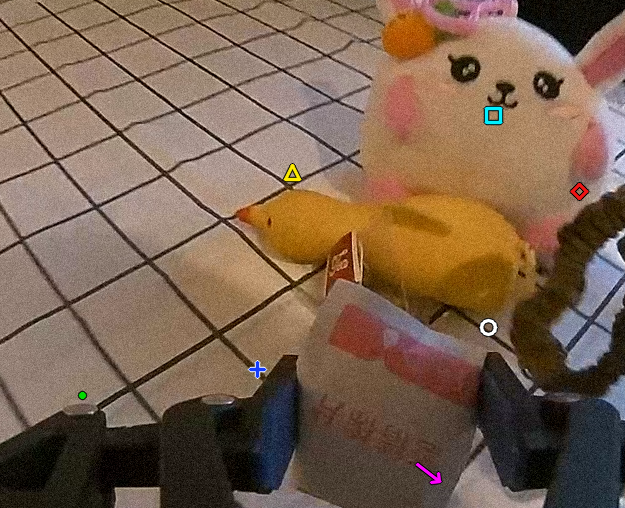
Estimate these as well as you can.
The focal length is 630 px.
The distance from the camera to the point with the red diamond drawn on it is 229 mm.
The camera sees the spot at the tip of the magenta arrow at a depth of 142 mm.
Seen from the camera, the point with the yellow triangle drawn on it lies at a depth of 296 mm.
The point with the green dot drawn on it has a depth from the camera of 199 mm.
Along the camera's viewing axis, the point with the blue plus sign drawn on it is 213 mm out.
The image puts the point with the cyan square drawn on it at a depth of 224 mm.
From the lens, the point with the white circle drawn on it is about 230 mm away.
